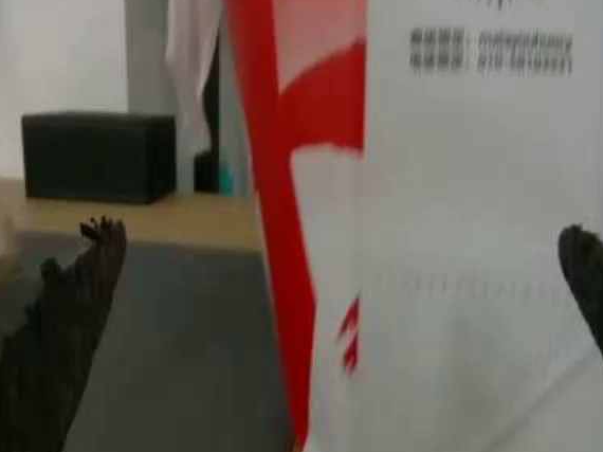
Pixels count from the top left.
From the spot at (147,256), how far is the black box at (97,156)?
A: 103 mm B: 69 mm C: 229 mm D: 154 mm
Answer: C
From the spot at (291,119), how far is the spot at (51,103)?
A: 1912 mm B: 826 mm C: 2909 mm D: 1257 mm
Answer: B
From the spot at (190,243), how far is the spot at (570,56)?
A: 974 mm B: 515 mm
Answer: B
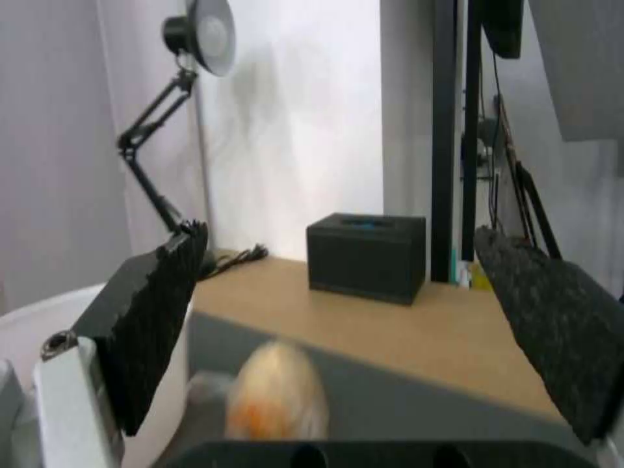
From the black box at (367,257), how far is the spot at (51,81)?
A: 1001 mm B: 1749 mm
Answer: A
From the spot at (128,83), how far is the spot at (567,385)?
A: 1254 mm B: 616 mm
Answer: A
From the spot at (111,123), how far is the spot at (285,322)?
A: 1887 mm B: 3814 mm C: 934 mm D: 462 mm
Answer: C
